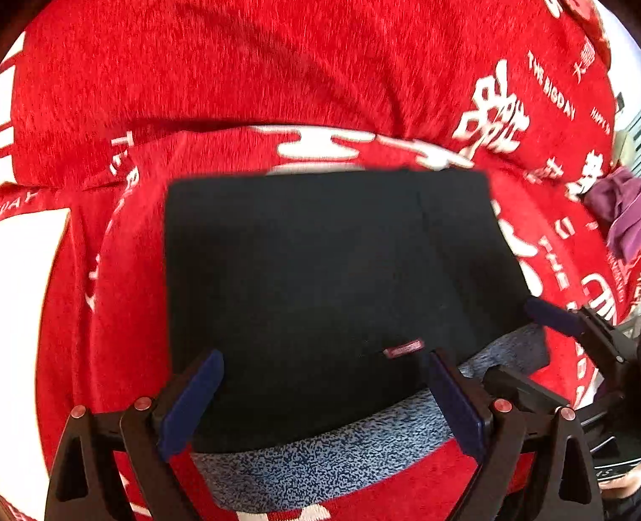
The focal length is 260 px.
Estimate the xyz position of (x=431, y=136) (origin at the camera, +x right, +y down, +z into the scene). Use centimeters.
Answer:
(17.5, -20.1, 35.7)

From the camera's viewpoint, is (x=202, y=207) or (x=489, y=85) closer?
(x=202, y=207)

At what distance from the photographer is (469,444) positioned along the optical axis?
0.185 ft

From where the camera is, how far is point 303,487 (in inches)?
3.11

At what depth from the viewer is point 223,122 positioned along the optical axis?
0.261 m

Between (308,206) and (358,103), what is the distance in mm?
215

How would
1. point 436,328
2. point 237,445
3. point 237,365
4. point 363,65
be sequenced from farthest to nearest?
point 363,65 > point 436,328 > point 237,365 > point 237,445

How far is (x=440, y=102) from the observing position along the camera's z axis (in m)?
0.290

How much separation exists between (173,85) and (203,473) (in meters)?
0.331

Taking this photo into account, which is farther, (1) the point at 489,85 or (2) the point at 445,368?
(1) the point at 489,85

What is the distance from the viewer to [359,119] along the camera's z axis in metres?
0.307

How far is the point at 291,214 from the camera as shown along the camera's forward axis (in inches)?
5.78

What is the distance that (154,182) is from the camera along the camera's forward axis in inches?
9.11

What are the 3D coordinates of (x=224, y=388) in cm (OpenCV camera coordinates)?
(-4.2, 5.5, 9.7)

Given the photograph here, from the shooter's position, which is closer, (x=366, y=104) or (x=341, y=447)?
(x=341, y=447)

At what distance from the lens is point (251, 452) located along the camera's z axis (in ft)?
0.268

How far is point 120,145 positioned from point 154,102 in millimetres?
85

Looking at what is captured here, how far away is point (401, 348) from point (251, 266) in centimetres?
8.5

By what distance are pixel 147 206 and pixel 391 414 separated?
0.868 ft

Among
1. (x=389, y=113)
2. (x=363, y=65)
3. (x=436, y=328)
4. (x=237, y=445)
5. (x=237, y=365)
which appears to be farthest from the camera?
(x=389, y=113)

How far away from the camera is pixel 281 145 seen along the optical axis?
0.935 feet

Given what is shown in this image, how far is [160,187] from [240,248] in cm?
16.8

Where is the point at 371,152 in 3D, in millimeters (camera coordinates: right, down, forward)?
(67, -144, 321)
